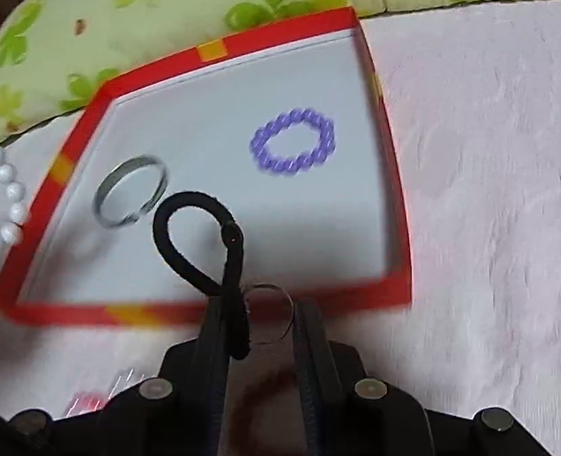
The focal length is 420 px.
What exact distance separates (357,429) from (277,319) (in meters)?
0.130

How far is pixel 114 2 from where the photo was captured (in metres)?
0.375

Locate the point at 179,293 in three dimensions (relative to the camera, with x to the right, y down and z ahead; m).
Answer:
(-0.057, 0.037, 0.230)

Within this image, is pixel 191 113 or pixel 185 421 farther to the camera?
pixel 191 113

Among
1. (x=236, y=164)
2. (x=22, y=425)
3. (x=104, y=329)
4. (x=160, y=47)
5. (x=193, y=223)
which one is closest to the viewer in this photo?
(x=22, y=425)

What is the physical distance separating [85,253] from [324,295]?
18.3 cm

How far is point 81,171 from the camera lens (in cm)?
34.2

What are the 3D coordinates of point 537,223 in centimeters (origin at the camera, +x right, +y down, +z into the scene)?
(13.8, 0.0, 19.4)

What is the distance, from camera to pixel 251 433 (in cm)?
17.3

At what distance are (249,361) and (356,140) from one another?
15.1 centimetres

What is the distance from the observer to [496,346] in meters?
0.164

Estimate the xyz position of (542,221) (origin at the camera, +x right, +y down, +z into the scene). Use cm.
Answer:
(14.1, -0.1, 19.4)

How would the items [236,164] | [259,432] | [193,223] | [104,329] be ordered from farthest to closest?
[236,164], [193,223], [104,329], [259,432]

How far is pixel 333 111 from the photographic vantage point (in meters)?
0.284

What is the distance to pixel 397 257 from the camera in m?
0.204

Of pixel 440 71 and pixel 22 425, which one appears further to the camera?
pixel 440 71

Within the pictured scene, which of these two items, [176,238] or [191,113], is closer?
[176,238]

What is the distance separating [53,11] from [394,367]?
20.33 inches

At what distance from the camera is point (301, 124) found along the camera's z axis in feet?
0.928

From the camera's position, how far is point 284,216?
240 millimetres

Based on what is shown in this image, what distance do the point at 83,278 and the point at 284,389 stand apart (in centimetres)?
16.0

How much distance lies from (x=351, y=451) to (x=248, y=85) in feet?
1.021

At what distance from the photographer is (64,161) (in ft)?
1.082
